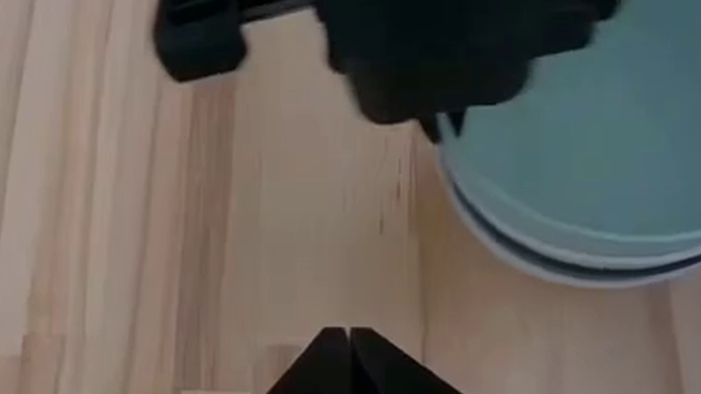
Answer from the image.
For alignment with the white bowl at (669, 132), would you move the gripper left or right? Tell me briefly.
Right.
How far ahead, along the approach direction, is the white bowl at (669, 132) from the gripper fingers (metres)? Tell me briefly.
Roughly 0.173 meters ahead of the tips.
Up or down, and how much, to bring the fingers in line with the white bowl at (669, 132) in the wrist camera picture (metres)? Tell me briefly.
Estimate: 0.015 meters up.
